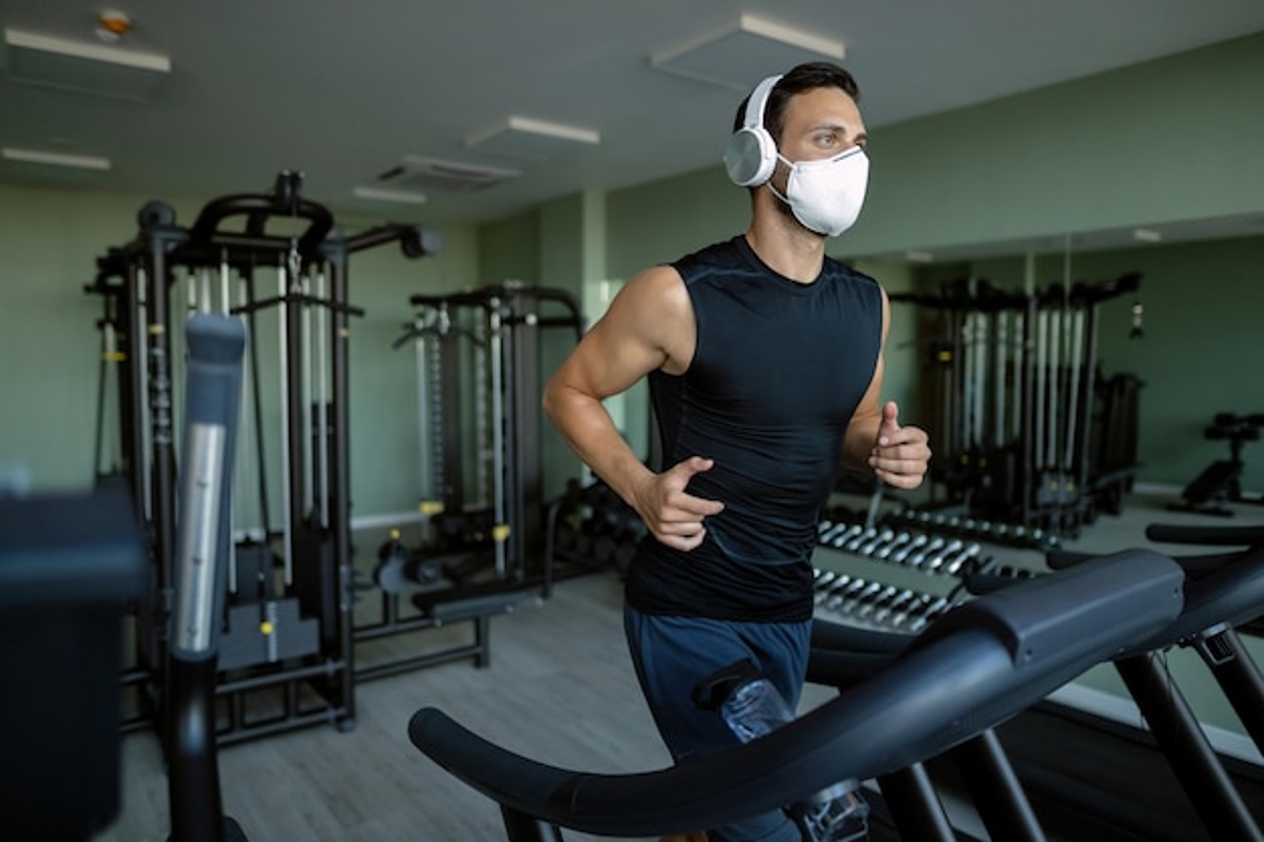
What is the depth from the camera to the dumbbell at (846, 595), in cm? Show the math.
Edge pixels: (829, 593), (867, 593)
Physical size parallel to the image plane ≈ 16.5 cm
Size in pixels = 867 - 829 = 38 px
Focal length ≈ 900 px
Distance = focal length × physical size / size in pixels = 900 × 16.5 / 38 = 390.8 cm
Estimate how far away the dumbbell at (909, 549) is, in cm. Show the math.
Edge pixels: (890, 561), (927, 536)
Physical size parallel to the image plane ≈ 19.4 cm
Size in pixels = √((927 - 890)² + (561 - 536)²) = 45 px
Distance = focal length × physical size / size in pixels = 900 × 19.4 / 45 = 388.0 cm
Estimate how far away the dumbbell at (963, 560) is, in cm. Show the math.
Edge pixels: (946, 574), (979, 544)
Physical size parallel to the image plane ≈ 18.5 cm
Size in pixels = √((979 - 946)² + (574 - 544)²) = 45 px
Distance = focal length × physical size / size in pixels = 900 × 18.5 / 45 = 370.0 cm
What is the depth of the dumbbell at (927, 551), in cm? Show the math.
Edge pixels: (908, 564), (946, 540)
Physical size parallel to the image plane ≈ 19.2 cm
Size in pixels = √((946 - 908)² + (564 - 540)²) = 45 px
Distance = focal length × physical size / size in pixels = 900 × 19.2 / 45 = 384.0 cm
